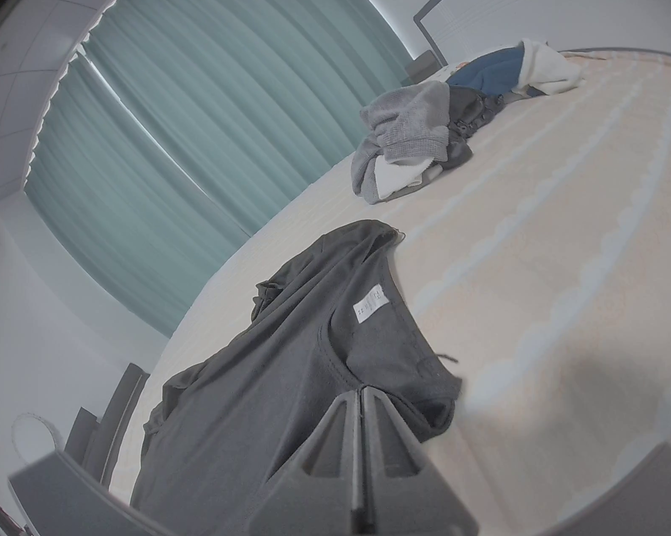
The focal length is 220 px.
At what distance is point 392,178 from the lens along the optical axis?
28.5 cm

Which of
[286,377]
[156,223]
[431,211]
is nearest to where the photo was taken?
[286,377]

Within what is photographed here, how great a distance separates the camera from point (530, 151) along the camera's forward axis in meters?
0.169

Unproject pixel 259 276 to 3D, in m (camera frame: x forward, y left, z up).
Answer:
(0.484, 0.171, -0.019)

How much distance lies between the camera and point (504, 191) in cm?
15.9

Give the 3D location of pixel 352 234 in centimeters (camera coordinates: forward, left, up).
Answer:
(25.9, -2.0, 4.0)

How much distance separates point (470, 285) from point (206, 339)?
1.721ft

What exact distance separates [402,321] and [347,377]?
53mm

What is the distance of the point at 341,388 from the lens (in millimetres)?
130

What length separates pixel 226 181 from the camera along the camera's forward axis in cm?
139.1

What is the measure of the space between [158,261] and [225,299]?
1609 mm

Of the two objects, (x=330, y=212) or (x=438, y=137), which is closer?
(x=438, y=137)

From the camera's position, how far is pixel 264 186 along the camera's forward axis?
56.75 inches

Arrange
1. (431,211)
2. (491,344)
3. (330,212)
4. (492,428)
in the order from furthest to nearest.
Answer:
(330,212)
(431,211)
(491,344)
(492,428)

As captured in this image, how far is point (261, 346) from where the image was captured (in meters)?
0.238

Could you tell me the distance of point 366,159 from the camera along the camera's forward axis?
0.359 metres

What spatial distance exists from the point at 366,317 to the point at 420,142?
0.217m

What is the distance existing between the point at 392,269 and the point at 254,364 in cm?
16.7

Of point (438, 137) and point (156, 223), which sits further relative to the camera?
point (156, 223)

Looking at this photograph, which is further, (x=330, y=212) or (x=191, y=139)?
(x=191, y=139)

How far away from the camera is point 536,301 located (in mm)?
88

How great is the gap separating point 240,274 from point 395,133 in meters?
0.612

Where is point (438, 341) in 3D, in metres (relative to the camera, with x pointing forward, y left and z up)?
(0.116, -0.061, -0.043)
